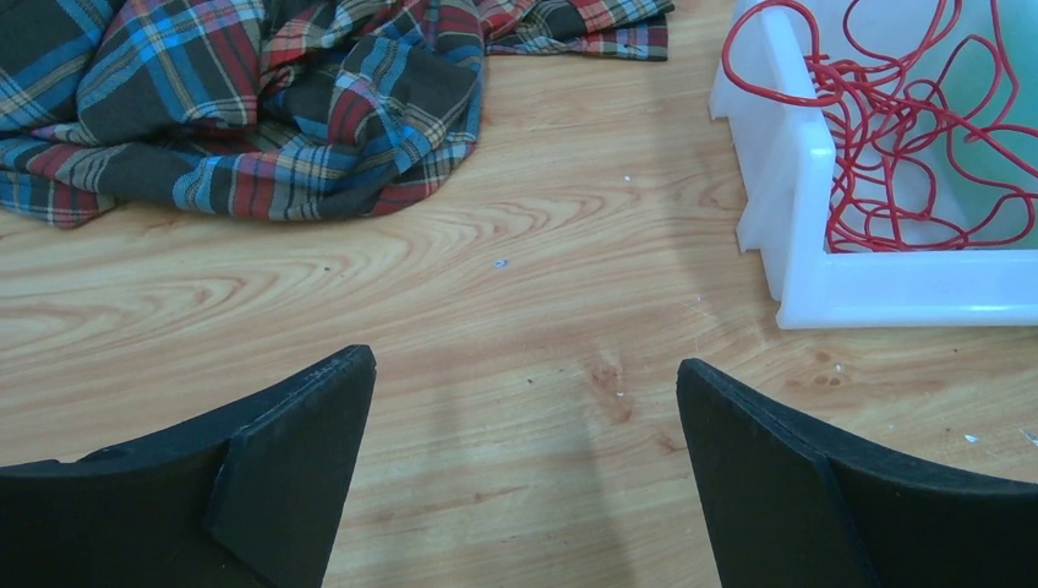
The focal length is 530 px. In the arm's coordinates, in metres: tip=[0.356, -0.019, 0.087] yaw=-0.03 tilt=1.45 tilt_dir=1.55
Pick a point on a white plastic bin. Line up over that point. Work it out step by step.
White plastic bin: pixel (928, 288)
Where the gripper would land: (543, 447)
Offset right in the picture ≈ 0.145 m
Offset up in the picture ≈ 0.046 m
Picture right, in the arm's axes = (cos(yaw), sin(yaw)) = (cos(-0.03), sin(-0.03)) = (1.000, -0.030)
Picture up, in the arm's axes = (-sin(yaw), cos(yaw)) = (0.030, 1.000)
Move = offset right × picture right + offset up × picture up = 0.145 × (1.000, -0.030) + 0.046 × (0.030, 1.000) = (0.146, 0.042) m
New position = tip + move = (0.356, -0.019) + (0.146, 0.042) = (0.502, 0.023) m
Length of the move = √(0.146² + 0.042²) = 0.152 m
Lined up before moving (within 0.02 m)? 0.152 ≥ 0.02, so no
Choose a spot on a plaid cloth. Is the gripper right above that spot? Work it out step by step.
Plaid cloth: pixel (253, 109)
Where the gripper would land: (543, 447)
Offset right in the picture ≈ -0.149 m
Offset up in the picture ≈ 0.163 m
Picture right, in the arm's axes = (cos(yaw), sin(yaw)) = (cos(-0.03), sin(-0.03)) = (1.000, -0.030)
Picture up, in the arm's axes = (-sin(yaw), cos(yaw)) = (0.030, 1.000)
Move = offset right × picture right + offset up × picture up = -0.149 × (1.000, -0.030) + 0.163 × (0.030, 1.000) = (-0.144, 0.167) m
New position = tip + move = (0.356, -0.019) + (-0.144, 0.167) = (0.212, 0.148) m
Length of the move = √((-0.144)² + 0.167²) = 0.221 m
Lined up (within 0.02 m)? 0.221 ≥ 0.02, so no
